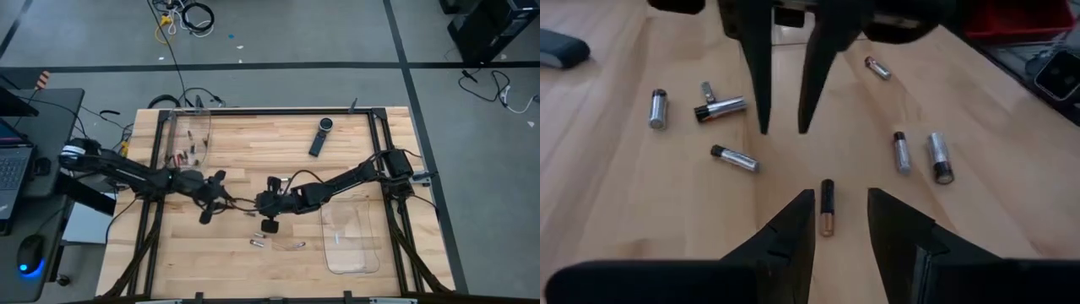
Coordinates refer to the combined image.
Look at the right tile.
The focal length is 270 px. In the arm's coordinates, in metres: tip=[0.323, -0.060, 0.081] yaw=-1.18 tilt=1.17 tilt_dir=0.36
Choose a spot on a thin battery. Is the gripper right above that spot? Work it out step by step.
Thin battery: pixel (827, 207)
Spot straight below the gripper: (821, 284)
Error right in the picture ≈ 0.005 m
Error up in the picture ≈ 0.051 m
Picture right, in the arm's axes = (cos(yaw), sin(yaw)) = (cos(-1.18), sin(-1.18)) = (0.381, -0.925)
Picture up, in the arm's axes = (-sin(yaw), cos(yaw)) = (0.925, 0.381)
Move = error right × picture right + error up × picture up = 0.005 × (0.381, -0.925) + 0.051 × (0.925, 0.381) = (0.049, 0.015) m
Goal = tip + move = (0.323, -0.060) + (0.049, 0.015) = (0.372, -0.045) m
Length of the move = √(0.049² + 0.015²) = 0.051 m
Lined up (within 0.02 m)? 0.051 ≥ 0.02, so no
